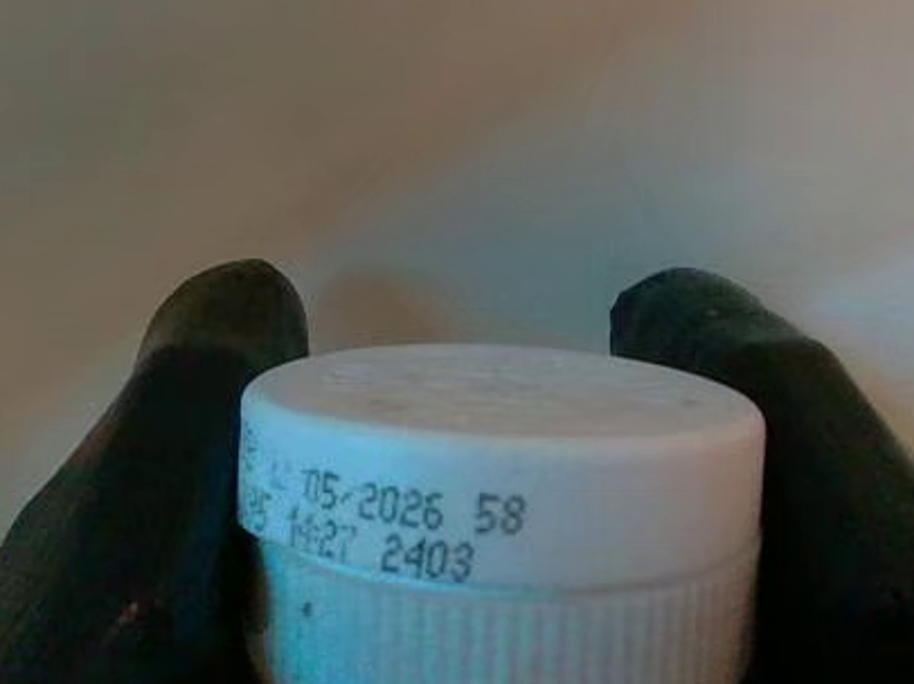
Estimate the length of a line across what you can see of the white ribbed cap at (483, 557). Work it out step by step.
Actual span: about 3.3 cm
Endpoints: (259, 546), (756, 572)
Apparent span = sqrt((756 - 259)^2 + (572 - 546)^2) = 498 px
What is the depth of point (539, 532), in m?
0.055
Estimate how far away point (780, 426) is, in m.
0.067
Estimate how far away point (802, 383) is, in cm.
6.9
